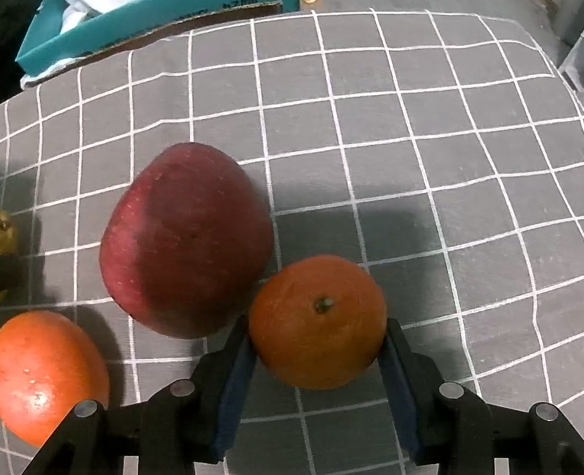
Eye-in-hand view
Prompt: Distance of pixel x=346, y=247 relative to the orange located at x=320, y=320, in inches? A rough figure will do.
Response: 3 inches

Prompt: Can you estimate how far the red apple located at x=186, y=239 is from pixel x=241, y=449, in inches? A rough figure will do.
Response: 4 inches

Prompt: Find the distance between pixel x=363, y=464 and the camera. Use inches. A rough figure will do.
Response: 5 inches

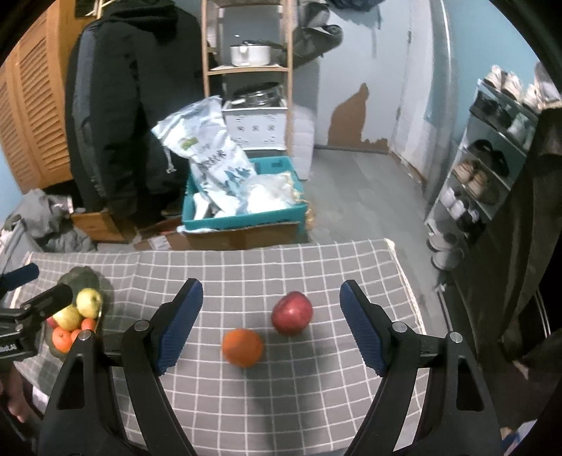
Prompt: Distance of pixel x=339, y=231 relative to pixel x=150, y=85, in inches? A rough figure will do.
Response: 38 inches

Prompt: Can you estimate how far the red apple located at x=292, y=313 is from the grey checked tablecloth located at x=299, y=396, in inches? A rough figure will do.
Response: 6 inches

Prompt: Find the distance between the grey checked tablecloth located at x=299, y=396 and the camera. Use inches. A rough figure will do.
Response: 10 inches

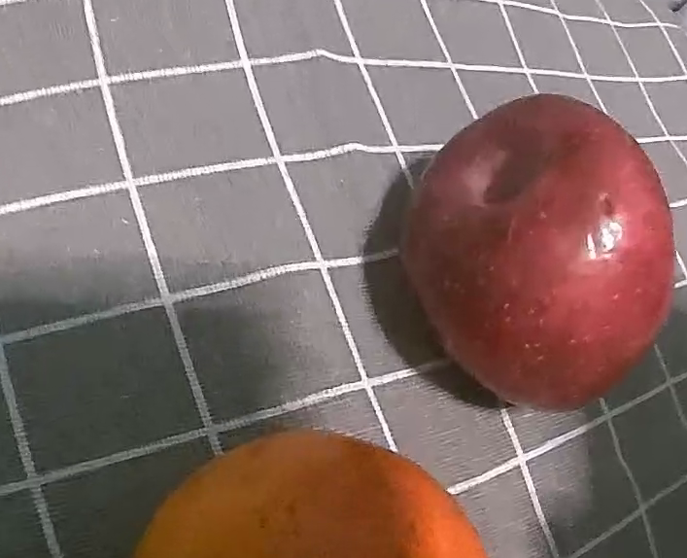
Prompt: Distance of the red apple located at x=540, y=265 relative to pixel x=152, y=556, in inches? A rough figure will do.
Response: 3 inches

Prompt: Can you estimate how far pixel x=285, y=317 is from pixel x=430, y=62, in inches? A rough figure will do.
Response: 4 inches

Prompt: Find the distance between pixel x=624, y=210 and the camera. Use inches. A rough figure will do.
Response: 4 inches

